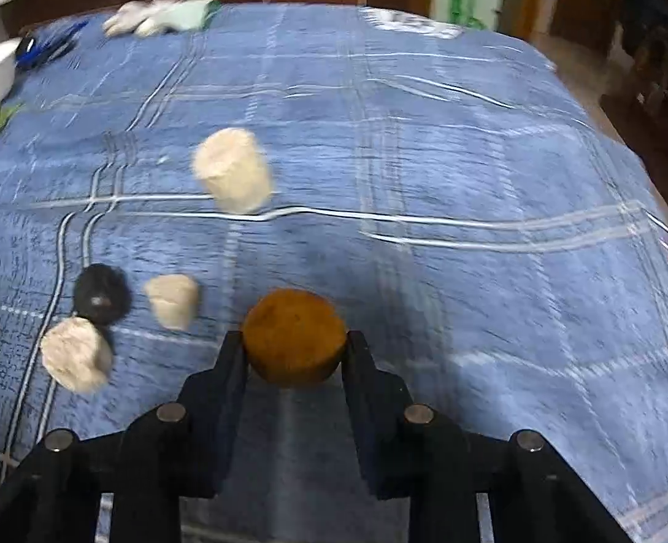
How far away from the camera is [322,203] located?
0.185m

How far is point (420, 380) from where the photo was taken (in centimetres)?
13.0

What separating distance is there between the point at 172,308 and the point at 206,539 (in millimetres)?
86

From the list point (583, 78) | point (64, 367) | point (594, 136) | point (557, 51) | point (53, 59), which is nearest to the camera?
point (64, 367)

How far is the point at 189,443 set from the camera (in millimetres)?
71

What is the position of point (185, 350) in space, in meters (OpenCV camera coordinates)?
(-0.056, 0.031, 0.135)

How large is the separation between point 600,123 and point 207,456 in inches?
108.44

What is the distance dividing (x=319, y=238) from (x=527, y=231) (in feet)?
0.367

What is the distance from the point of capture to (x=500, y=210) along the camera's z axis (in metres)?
0.192

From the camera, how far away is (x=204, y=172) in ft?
0.534

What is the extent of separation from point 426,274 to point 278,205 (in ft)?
0.256

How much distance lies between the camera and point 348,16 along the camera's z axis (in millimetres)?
370

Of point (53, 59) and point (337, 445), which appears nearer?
point (337, 445)

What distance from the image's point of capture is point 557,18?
2813 millimetres

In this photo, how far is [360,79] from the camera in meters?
0.270

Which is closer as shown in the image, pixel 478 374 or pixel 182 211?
pixel 478 374

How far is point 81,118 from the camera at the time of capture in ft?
0.753

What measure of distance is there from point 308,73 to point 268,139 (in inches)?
4.13

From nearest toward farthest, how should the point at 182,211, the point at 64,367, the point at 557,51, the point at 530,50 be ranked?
the point at 64,367
the point at 182,211
the point at 530,50
the point at 557,51

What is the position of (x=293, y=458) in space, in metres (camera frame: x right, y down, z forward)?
(-0.012, 0.062, 0.115)

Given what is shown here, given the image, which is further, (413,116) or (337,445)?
(413,116)

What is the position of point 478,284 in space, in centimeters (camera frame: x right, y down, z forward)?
(6.5, 0.6, 16.2)

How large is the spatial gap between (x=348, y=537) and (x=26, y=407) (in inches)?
5.25
